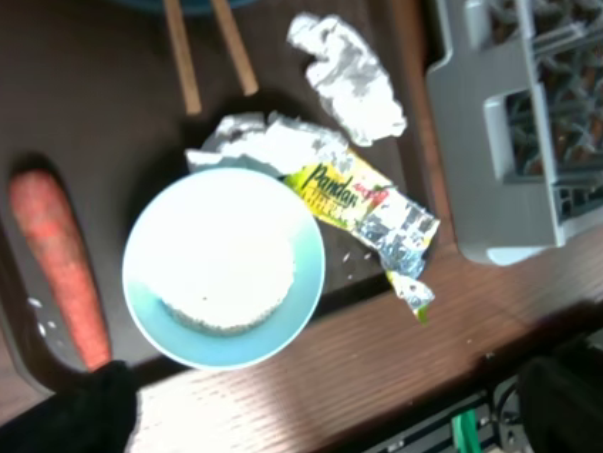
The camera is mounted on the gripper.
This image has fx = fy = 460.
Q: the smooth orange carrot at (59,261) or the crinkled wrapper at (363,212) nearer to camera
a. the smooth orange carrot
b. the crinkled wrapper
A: a
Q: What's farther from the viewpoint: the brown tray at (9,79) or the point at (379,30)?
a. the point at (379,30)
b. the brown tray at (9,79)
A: a
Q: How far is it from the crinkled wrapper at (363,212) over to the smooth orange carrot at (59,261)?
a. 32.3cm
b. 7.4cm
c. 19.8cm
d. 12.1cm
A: c
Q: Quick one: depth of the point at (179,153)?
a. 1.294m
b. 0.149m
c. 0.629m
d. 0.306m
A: d
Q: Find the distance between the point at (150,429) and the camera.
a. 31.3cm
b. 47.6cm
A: a
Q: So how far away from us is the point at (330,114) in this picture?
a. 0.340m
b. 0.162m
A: a
